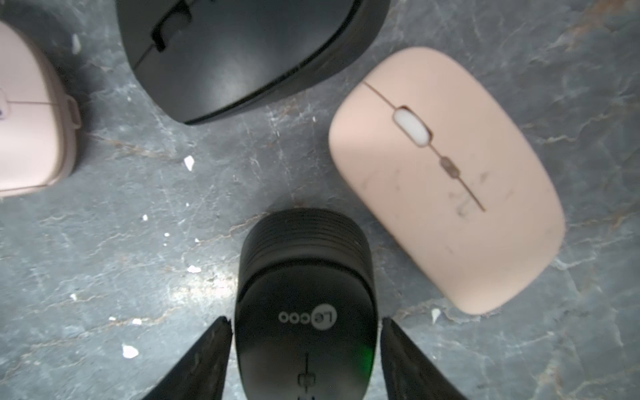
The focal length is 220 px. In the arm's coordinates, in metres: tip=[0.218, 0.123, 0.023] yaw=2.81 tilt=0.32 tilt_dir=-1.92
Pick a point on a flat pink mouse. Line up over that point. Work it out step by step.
Flat pink mouse: at (447, 180)
Going straight down, the gripper lands at: (309, 303)
Gap right in the image ≈ 0.048 m
Gap up in the image ≈ 0.060 m
Image right, in the arm's axes = (cos(yaw), sin(yaw)) = (cos(2.81), sin(2.81)) = (-0.946, 0.326)
Image up, in the arm's axes = (-sin(yaw), cos(yaw)) = (-0.326, -0.946)
Move = gap right · image right + gap up · image up = 0.048 · (-0.946, 0.326) + 0.060 · (-0.326, -0.946) = (-0.065, -0.041) m
Target = tip + move = (0.218, 0.123) + (-0.065, -0.041) = (0.153, 0.082) m
Length of the move = √((-0.065)² + (-0.041)²) = 0.077 m
Already lined up (within 0.02 m)? 0.077 ≥ 0.02, so no
